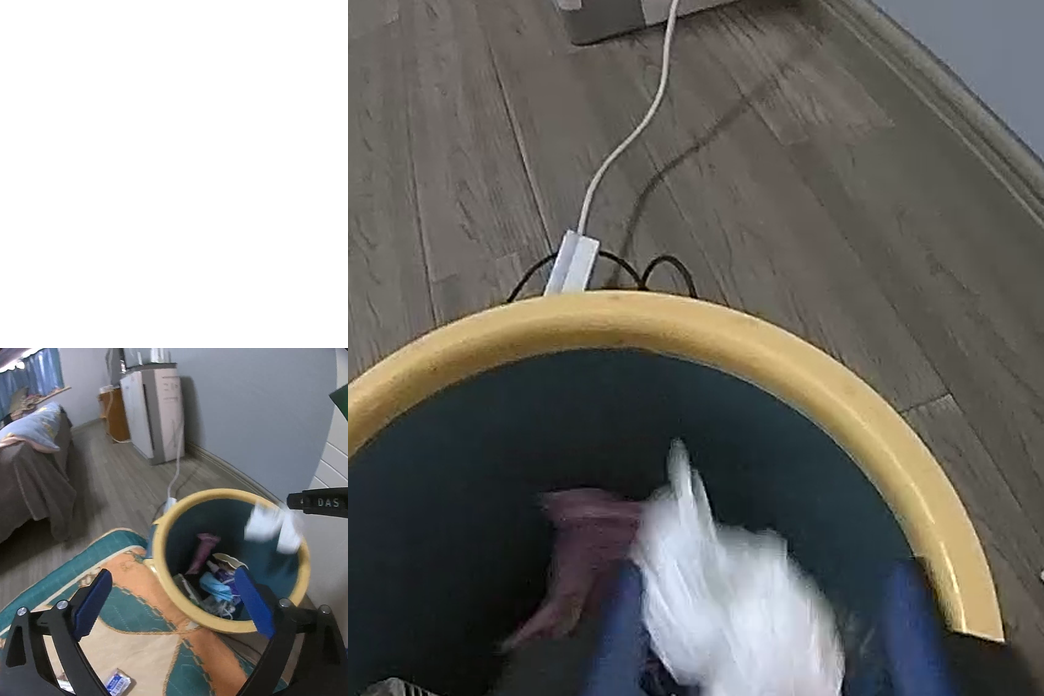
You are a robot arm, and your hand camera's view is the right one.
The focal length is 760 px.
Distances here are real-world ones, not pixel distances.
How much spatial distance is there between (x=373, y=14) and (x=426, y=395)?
1054 mm

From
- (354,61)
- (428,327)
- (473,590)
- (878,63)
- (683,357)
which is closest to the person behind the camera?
(683,357)

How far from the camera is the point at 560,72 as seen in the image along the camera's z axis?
2.773 ft

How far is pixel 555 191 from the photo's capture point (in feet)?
2.362

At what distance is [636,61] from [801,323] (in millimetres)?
427

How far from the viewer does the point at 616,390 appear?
287mm

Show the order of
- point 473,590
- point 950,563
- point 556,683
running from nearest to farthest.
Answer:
point 556,683 < point 950,563 < point 473,590

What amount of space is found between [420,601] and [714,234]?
16.98 inches

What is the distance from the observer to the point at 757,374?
0.256 metres

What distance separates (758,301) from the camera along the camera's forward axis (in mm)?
608

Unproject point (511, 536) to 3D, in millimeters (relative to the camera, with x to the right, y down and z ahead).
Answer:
(-86, 85, 333)

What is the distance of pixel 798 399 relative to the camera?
0.817ft

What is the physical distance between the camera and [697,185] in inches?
27.42

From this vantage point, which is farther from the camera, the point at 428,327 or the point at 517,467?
the point at 428,327

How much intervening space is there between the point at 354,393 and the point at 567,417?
0.278 feet

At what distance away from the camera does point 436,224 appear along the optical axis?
2.359 feet

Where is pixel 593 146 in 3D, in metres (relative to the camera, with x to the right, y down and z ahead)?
(-0.107, -0.206, 0.750)

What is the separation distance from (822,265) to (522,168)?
13.06 inches

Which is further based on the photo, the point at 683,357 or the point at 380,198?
the point at 380,198

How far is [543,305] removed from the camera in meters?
0.276

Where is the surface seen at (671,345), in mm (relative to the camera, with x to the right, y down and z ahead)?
(-9, -1, 268)

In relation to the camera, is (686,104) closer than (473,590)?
No

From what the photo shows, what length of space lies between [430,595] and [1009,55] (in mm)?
552
